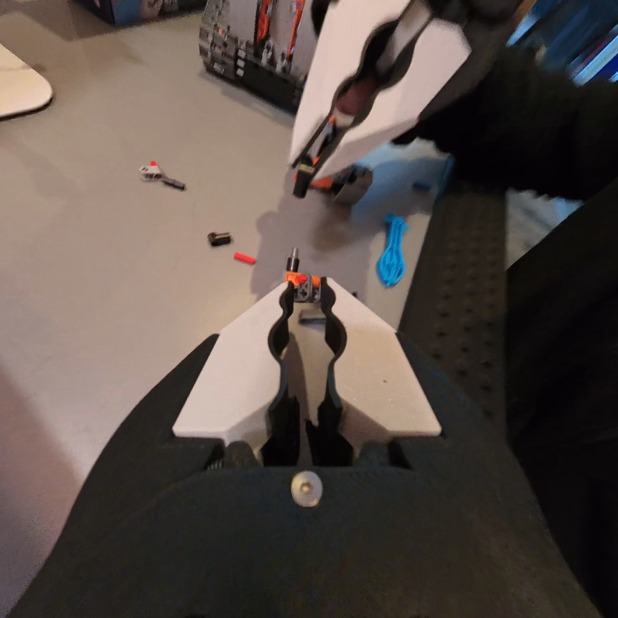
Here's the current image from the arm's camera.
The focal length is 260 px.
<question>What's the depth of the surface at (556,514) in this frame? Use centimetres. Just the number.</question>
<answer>15.8</answer>
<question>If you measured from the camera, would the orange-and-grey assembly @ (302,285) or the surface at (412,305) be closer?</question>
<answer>orange-and-grey assembly @ (302,285)</answer>
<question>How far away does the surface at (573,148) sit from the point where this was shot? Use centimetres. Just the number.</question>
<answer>28.4</answer>
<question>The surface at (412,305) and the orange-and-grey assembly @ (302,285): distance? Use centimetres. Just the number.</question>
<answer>12.7</answer>
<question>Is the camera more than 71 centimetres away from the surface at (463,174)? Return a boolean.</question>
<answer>False</answer>
